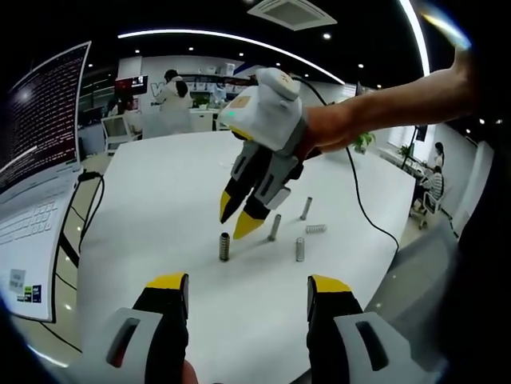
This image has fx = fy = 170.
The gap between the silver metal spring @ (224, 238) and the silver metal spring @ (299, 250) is 12.0 cm.
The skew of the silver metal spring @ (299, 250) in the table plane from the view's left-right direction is 83°.
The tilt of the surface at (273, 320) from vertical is 90°.
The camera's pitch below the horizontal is 30°.
